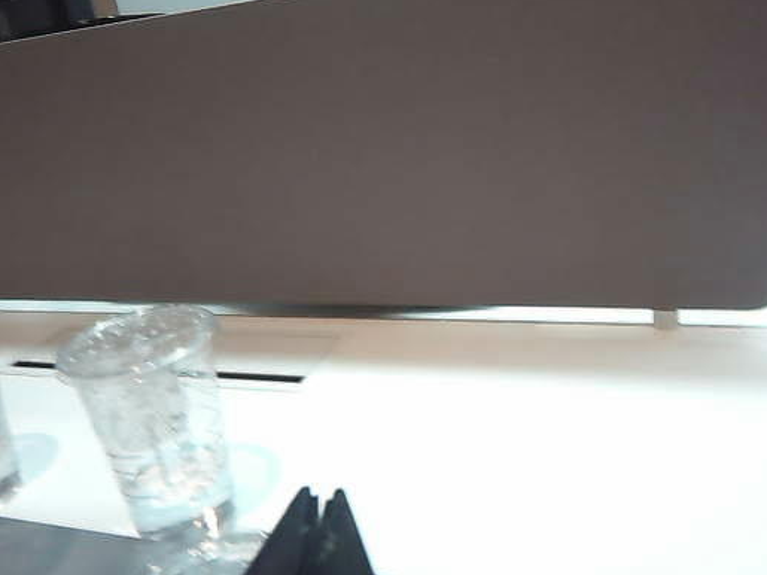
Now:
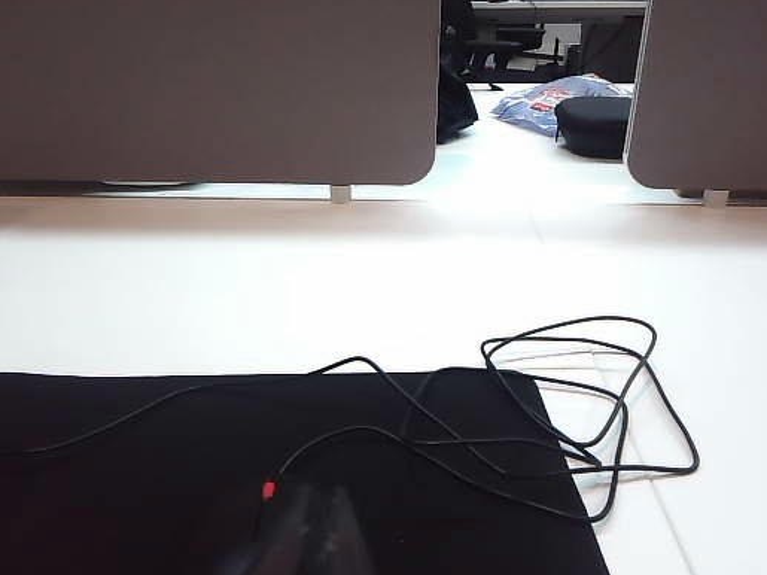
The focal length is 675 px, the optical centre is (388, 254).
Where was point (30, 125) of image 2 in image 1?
[339, 253]
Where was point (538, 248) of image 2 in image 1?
out of view
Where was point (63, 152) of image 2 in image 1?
[368, 278]
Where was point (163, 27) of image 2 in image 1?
[469, 153]
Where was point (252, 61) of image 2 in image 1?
[564, 180]
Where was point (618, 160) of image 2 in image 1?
out of view
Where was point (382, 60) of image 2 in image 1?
[724, 169]
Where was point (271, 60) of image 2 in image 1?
[586, 177]
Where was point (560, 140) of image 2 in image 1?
out of view
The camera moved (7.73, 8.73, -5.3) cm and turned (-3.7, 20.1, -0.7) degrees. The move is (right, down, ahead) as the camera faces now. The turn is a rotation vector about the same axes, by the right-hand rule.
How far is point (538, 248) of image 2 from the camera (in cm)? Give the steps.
Match in image 1: out of view, so can't triangulate
Depth by eye ≈ 64.7 cm
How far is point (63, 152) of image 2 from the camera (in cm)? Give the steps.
Match in image 1: (368, 278)
Lens distortion: small
With the camera's turn undone = (368, 278) rotated by (3.7, -20.1, 0.7) degrees = (118, 232)
Parallax in y = 232 - 152 = 80 px
Pixels from centre = 232 - 254 = -22 px
Depth = (focal length × move down - pixels from centre × move ahead) / parallax = (675 × 8.73 - (-22) × (-5.3)) / 80 = (5892.75 - 116.6) / 80 = 5776.15 / 80 = 72.2 cm
